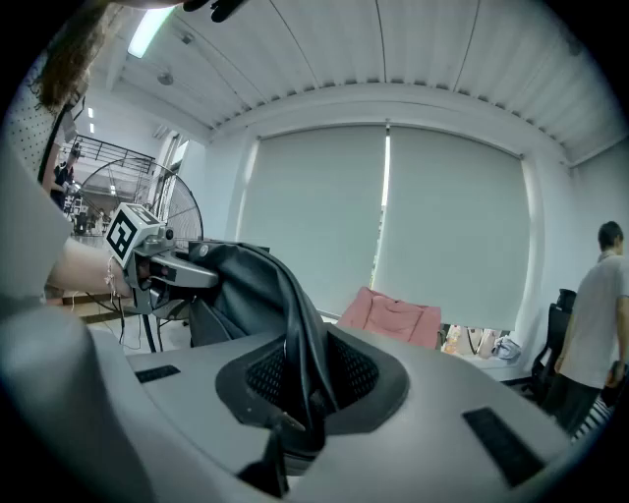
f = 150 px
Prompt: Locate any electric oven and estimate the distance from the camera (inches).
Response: I don't see the electric oven anywhere in the frame.

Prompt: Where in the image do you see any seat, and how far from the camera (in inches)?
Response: (392,316), 37.1 inches

